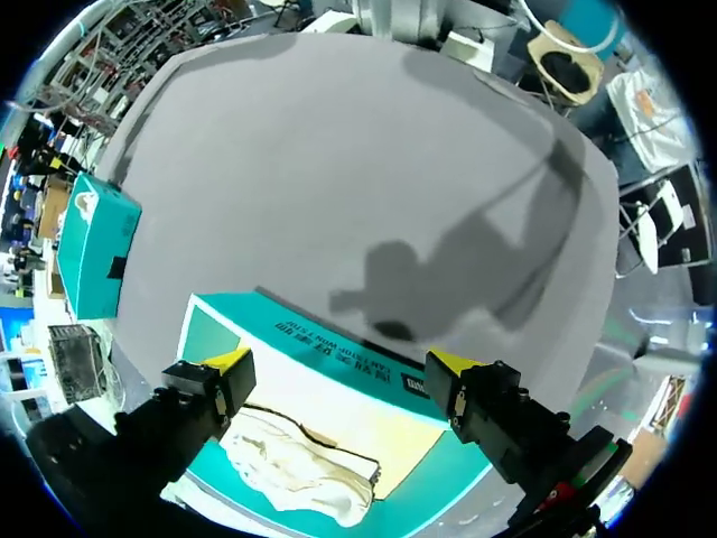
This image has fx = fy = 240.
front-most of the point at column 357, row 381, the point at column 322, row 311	point at column 357, row 381
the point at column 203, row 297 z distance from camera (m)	0.209
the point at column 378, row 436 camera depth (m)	0.299
